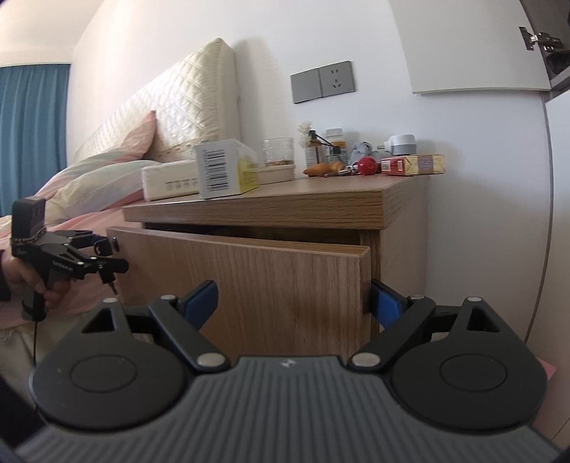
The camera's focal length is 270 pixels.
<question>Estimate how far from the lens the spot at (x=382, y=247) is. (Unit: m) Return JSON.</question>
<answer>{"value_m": 0.165}</answer>
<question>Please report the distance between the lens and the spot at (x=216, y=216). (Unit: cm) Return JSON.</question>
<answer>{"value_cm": 23.3}</answer>
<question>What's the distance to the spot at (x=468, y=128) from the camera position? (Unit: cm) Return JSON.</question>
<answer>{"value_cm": 45.6}</answer>
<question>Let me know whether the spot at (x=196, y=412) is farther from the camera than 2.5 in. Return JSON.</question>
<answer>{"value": false}</answer>
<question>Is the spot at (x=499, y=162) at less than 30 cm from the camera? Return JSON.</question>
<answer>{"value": false}</answer>
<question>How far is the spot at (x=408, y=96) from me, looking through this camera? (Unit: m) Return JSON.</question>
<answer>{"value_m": 0.513}</answer>
